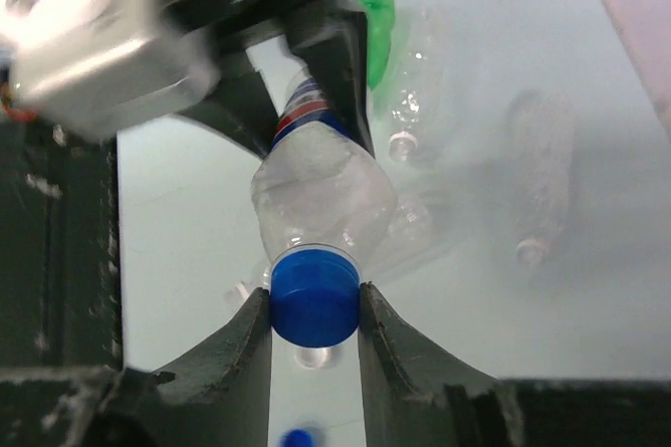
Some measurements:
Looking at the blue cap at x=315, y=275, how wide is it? 0.027 metres
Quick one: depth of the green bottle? 0.504 metres
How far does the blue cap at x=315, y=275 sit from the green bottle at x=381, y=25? 0.464 metres
